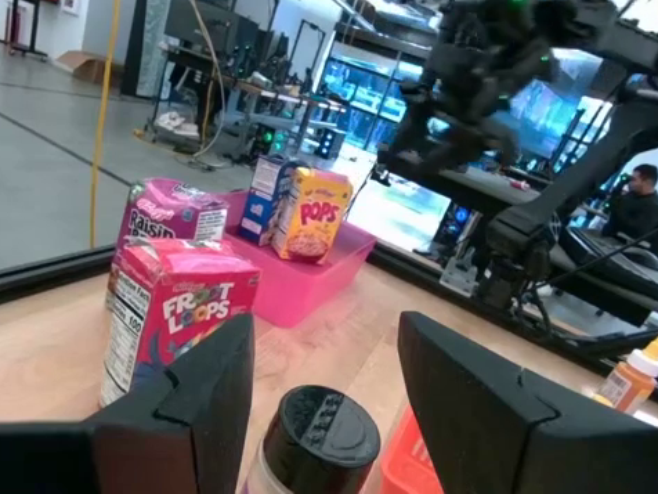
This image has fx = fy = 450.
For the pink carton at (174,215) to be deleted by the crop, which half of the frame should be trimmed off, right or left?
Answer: Left
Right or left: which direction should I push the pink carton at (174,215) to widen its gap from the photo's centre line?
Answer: Left
